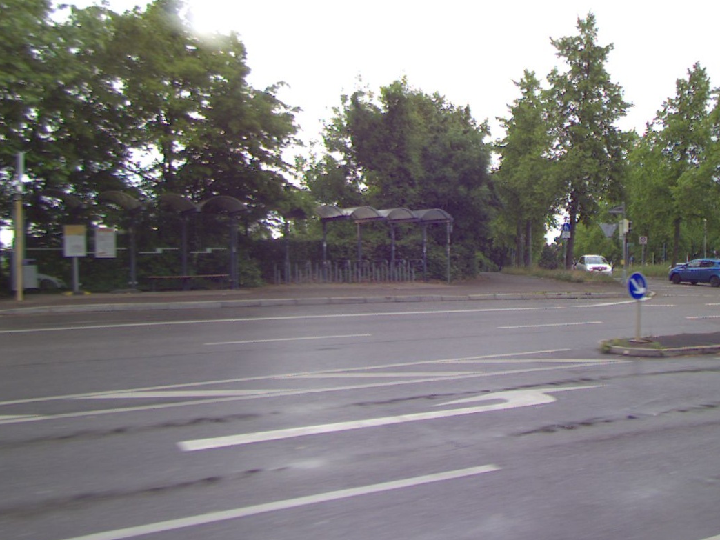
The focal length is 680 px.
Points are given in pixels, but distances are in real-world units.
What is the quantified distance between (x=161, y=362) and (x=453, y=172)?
22.0m

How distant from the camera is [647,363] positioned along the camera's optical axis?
31.1ft

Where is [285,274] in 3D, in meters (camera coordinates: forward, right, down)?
(25.16, -2.68, 0.16)

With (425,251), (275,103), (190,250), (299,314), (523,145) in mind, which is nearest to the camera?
(299,314)

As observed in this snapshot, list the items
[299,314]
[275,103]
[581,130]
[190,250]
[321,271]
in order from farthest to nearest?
[581,130] > [321,271] > [190,250] > [275,103] > [299,314]

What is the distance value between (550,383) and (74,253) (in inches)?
641

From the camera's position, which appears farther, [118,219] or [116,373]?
[118,219]

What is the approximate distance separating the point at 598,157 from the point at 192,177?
20.8 meters

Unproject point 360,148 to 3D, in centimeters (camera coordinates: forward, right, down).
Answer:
(2922, 5, -501)

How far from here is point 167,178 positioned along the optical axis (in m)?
22.2

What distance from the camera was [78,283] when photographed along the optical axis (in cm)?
2061

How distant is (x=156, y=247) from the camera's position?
69.7 feet

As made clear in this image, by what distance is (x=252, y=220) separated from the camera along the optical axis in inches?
1064

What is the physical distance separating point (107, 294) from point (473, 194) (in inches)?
639

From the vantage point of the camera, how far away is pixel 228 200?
23.1 meters

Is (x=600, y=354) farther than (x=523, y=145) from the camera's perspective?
No

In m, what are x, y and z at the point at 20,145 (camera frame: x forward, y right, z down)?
(18.49, -8.82, -3.13)

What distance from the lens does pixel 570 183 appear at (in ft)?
112

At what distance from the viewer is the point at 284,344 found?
34.4 ft

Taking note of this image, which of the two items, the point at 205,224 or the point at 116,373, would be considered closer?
the point at 116,373

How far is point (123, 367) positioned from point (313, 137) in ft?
76.6

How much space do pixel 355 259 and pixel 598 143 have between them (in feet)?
48.6

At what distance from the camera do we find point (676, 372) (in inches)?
317
